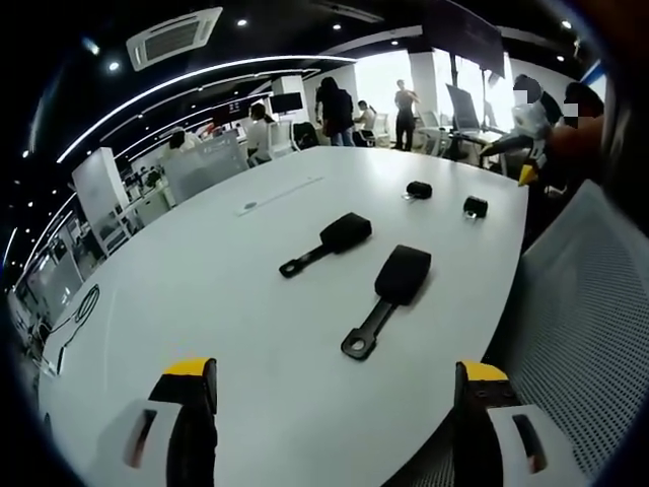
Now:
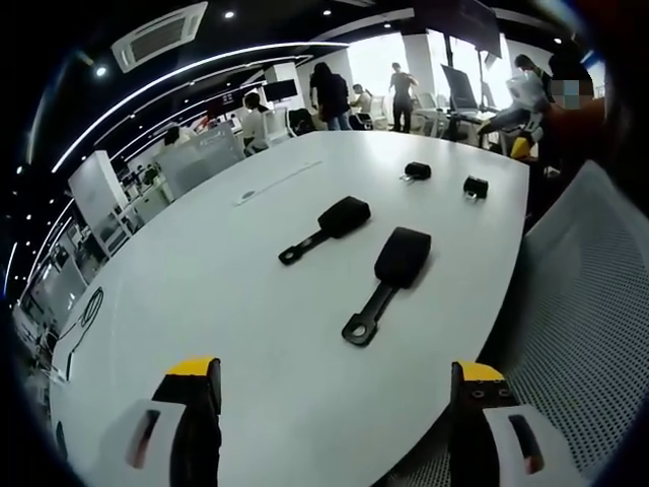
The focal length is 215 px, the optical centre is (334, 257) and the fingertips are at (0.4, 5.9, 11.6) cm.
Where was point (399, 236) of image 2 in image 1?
[399, 254]
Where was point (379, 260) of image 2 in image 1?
[380, 277]
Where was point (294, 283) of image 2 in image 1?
[294, 296]
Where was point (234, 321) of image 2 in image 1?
[232, 328]
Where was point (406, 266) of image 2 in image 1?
[405, 284]
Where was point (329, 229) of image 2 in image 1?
[330, 245]
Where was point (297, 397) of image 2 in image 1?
[293, 406]
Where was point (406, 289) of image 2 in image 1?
[405, 306]
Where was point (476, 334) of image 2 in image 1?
[473, 345]
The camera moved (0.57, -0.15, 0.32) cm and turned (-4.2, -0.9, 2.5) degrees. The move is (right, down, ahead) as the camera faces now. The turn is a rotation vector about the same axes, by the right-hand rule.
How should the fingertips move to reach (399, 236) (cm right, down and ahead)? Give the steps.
Same point in image 1: (399, 254)
Lens distortion: small
Corrected for the turn = (399, 254) rotated by (4.2, 0.9, -2.5) degrees = (402, 235)
Parallax in x = 402 − 399 = 3 px, too small to triangulate
Depth ≈ 25.6 cm
Right of the camera ≈ 7.9 cm
Down from the camera ≈ -2.6 cm
From the fingertips = (right, down, depth) − fingertips = (7.9, -2.6, 25.6) − (0.4, 5.9, 11.6) = (7.5, -8.5, 14.0) cm
Would the fingertips close on that exact spot? no
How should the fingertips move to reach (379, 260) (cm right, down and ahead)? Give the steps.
Same point in image 1: (380, 277)
Lens distortion: small
Corrected for the turn = (380, 277) rotated by (4.2, 0.9, -2.5) degrees = (384, 259)
Parallax in x = 384 − 379 = 5 px, too small to triangulate
Depth ≈ 24.6 cm
Right of the camera = (x − centre x) × depth ÷ focal length = (379 − 334) × 24.6 ÷ 215 = 5.1 cm
Down from the camera = (y − centre y) × depth ÷ focal length = (260 − 257) × 24.6 ÷ 215 = 0.3 cm
From the fingertips = (right, down, depth) − fingertips = (5.1, 0.3, 24.6) − (0.4, 5.9, 11.6) = (4.7, -5.6, 13.0) cm
Would the fingertips close on that exact spot? no
